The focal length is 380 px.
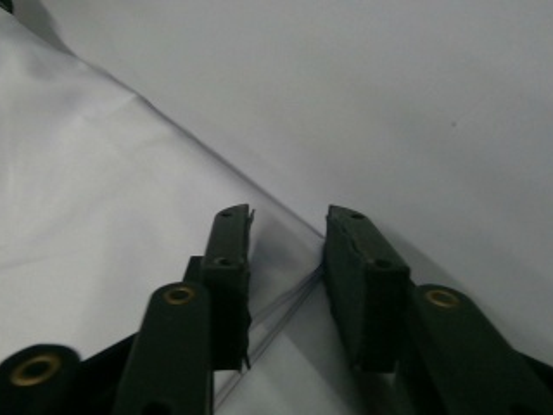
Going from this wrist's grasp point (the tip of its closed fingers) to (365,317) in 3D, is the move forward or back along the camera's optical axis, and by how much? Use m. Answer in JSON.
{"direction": "back", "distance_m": 0.043}

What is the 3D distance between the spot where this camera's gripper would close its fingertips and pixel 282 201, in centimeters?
1.1

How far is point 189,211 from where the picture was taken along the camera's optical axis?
0.400 ft

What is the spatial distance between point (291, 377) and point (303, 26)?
0.126m

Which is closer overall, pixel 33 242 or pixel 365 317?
pixel 365 317

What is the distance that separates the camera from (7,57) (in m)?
0.141

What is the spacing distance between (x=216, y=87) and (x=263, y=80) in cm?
1.9

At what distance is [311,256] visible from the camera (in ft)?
0.296

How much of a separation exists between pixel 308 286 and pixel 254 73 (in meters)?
0.090

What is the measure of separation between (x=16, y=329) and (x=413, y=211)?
128 mm

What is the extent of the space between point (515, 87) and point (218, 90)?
9.9cm

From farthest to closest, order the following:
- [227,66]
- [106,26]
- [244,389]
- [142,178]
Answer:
[106,26] > [227,66] > [142,178] > [244,389]

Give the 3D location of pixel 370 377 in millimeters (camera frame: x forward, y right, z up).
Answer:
(87, 21, -39)

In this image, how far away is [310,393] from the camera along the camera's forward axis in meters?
0.097

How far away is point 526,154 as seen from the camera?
11.2 cm

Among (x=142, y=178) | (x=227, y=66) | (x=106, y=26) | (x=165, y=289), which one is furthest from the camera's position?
(x=106, y=26)

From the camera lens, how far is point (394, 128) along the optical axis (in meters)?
0.123

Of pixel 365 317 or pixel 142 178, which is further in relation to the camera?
pixel 142 178

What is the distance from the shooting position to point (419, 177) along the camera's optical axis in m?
0.115

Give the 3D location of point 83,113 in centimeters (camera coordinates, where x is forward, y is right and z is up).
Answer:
(14.3, -7.6, 3.7)

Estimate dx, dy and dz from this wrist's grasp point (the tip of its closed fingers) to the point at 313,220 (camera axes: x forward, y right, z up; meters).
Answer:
(0.001, 0.010, 0.003)

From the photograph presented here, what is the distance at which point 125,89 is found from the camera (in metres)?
0.153

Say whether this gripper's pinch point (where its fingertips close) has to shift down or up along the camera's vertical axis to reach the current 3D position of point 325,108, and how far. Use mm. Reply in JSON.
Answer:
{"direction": "up", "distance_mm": 41}

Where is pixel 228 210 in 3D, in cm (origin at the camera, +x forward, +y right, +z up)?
(9.1, -1.2, -0.1)

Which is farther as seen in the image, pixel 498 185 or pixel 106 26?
pixel 106 26

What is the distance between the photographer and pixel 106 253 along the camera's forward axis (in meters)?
0.119

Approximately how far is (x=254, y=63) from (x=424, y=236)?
0.090 meters
